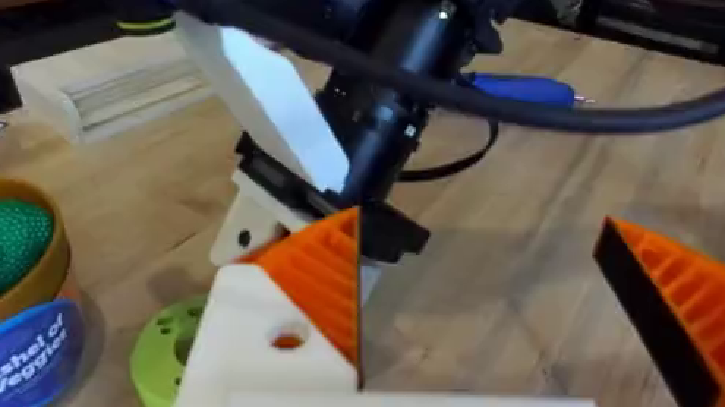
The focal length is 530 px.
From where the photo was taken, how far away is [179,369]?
0.309 m

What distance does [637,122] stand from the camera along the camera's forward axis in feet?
0.477

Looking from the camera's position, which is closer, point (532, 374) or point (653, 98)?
point (532, 374)

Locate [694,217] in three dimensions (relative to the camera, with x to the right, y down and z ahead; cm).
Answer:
(30.4, 1.3, 49.3)

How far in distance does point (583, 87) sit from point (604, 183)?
0.240 meters

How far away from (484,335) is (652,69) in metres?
0.600

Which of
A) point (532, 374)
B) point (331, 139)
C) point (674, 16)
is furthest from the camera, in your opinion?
point (674, 16)

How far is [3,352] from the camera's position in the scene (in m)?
0.251

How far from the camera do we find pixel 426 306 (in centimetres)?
38.6

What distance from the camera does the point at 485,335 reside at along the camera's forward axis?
0.367m

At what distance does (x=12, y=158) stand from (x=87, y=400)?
0.313 meters

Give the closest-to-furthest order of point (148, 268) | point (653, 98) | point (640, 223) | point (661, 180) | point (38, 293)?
point (38, 293), point (148, 268), point (640, 223), point (661, 180), point (653, 98)

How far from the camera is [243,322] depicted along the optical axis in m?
0.118

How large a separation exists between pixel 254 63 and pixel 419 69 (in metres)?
0.088

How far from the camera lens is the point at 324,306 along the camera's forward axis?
4.94 inches

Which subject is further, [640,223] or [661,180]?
[661,180]

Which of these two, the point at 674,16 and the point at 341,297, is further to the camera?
the point at 674,16

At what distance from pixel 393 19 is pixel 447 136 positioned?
1.131 feet

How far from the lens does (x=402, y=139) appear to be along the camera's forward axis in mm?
262

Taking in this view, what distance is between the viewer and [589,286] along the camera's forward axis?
1.355 feet

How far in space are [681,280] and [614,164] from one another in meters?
0.464

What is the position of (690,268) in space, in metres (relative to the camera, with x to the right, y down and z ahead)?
(0.084, 0.017, 0.139)

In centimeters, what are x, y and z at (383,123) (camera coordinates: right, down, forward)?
(1.0, -3.8, 25.4)
